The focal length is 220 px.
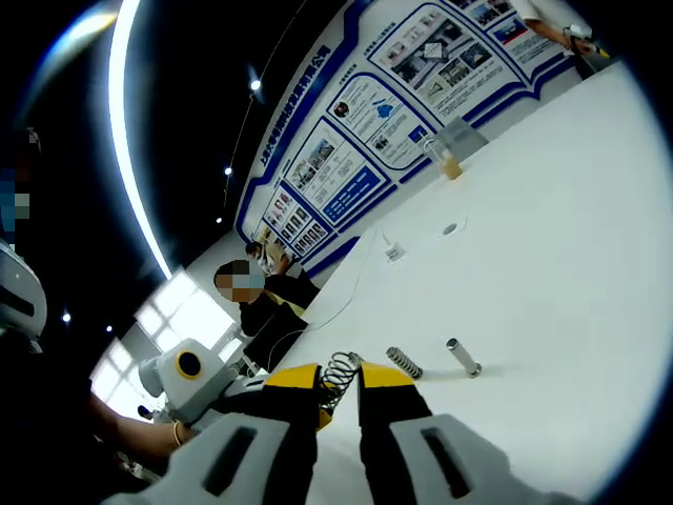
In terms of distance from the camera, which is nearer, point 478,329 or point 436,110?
point 478,329

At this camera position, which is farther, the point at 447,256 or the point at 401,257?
the point at 401,257

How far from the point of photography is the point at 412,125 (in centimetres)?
174.7

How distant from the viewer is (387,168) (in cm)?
221.0

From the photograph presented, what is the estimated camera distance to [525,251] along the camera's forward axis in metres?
0.22

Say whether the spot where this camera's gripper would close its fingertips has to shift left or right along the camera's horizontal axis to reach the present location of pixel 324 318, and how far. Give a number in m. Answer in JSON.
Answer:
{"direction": "left", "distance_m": 0.054}

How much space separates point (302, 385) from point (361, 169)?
2.54 metres

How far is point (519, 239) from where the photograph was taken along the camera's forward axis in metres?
0.25

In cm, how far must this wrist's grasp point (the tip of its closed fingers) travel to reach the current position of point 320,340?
46.9

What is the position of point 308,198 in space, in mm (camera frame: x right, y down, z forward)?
(-454, -884, 3057)

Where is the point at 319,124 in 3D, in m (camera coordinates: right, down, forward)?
(-0.243, -1.550, 2.185)

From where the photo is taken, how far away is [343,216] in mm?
2982

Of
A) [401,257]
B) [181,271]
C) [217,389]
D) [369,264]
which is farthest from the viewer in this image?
[181,271]

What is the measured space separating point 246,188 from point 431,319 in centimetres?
401.9

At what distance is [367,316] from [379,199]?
2.27m

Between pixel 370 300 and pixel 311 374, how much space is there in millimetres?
449

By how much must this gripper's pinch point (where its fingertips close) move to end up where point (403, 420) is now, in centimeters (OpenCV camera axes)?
(1.6, -1.0, -6.9)

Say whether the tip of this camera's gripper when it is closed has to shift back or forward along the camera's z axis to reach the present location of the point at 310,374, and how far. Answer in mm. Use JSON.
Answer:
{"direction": "back", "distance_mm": 38}

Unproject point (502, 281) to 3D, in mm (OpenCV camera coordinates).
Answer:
(211, 28, 231)

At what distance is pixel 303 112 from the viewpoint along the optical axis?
214.2cm

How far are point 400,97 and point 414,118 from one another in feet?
0.82

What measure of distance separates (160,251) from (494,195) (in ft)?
12.63

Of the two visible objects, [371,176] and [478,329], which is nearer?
[478,329]

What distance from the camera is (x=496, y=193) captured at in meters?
0.39

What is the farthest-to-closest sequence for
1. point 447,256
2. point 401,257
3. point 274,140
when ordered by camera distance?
point 274,140
point 401,257
point 447,256

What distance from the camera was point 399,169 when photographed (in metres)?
2.16

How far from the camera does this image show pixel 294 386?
77mm
